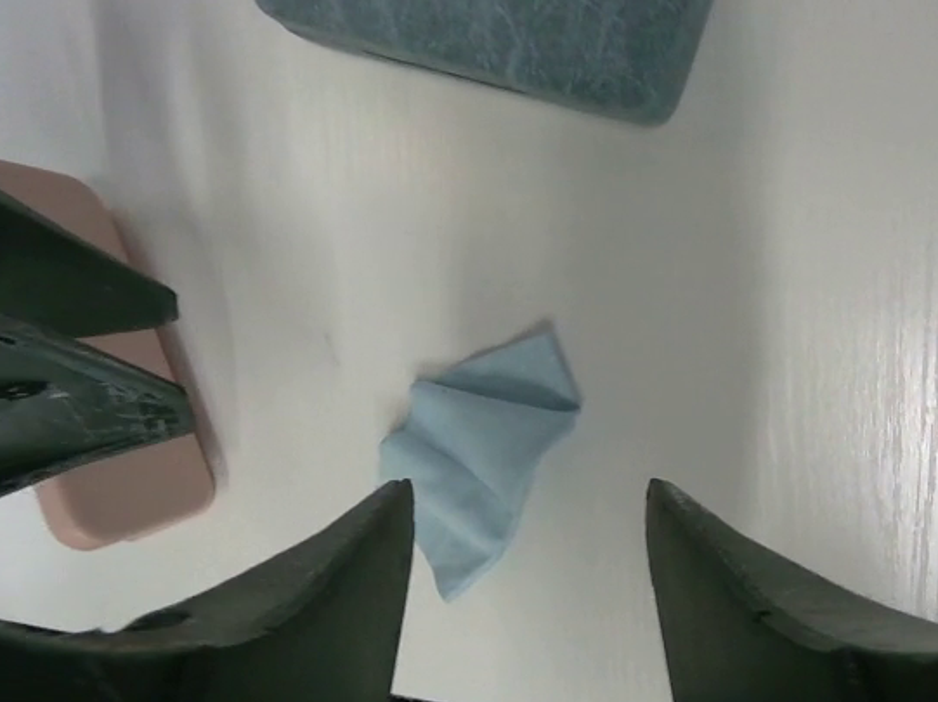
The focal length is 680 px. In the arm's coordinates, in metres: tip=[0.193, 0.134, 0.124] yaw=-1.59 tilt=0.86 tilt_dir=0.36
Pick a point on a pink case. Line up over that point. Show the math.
Pink case: pixel (130, 494)
Going straight down, the gripper lands at: (650, 437)
Error right in the picture ≈ -0.202 m
Error up in the picture ≈ -0.026 m
Picture right, in the arm's axes = (cos(yaw), sin(yaw)) = (cos(-1.59), sin(-1.59)) = (-0.019, -1.000)
Picture up, in the arm's axes = (-sin(yaw), cos(yaw)) = (1.000, -0.019)
Move = error right × picture right + error up × picture up = -0.202 × (-0.019, -1.000) + (-0.026) × (1.000, -0.019) = (-0.022, 0.202) m
Goal = tip + move = (0.193, 0.134) + (-0.022, 0.202) = (0.171, 0.336) m
Length of the move = √((-0.022)² + 0.202²) = 0.203 m
Already lined up (within 0.02 m)? 0.203 ≥ 0.02, so no
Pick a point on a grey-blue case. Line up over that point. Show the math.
Grey-blue case: pixel (612, 59)
Going straight down, the gripper lands at: (650, 437)
Error right in the picture ≈ -0.003 m
Error up in the picture ≈ 0.118 m
Picture right, in the arm's axes = (cos(yaw), sin(yaw)) = (cos(-1.59), sin(-1.59)) = (-0.019, -1.000)
Picture up, in the arm's axes = (-sin(yaw), cos(yaw)) = (1.000, -0.019)
Move = error right × picture right + error up × picture up = -0.003 × (-0.019, -1.000) + 0.118 × (1.000, -0.019) = (0.118, 0.001) m
Goal = tip + move = (0.193, 0.134) + (0.118, 0.001) = (0.311, 0.135) m
Length of the move = √(0.118² + 0.001²) = 0.118 m
Already lined up (within 0.02 m)? 0.118 ≥ 0.02, so no
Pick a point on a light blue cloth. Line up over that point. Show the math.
Light blue cloth: pixel (474, 441)
Going straight down, the gripper lands at: (650, 437)
Error right in the picture ≈ -0.072 m
Error up in the picture ≈ -0.004 m
Picture right, in the arm's axes = (cos(yaw), sin(yaw)) = (cos(-1.59), sin(-1.59)) = (-0.019, -1.000)
Picture up, in the arm's axes = (-sin(yaw), cos(yaw)) = (1.000, -0.019)
Move = error right × picture right + error up × picture up = -0.072 × (-0.019, -1.000) + (-0.004) × (1.000, -0.019) = (-0.003, 0.072) m
Goal = tip + move = (0.193, 0.134) + (-0.003, 0.072) = (0.190, 0.206) m
Length of the move = √((-0.003)² + 0.072²) = 0.072 m
Already lined up (within 0.02 m)? 0.072 ≥ 0.02, so no
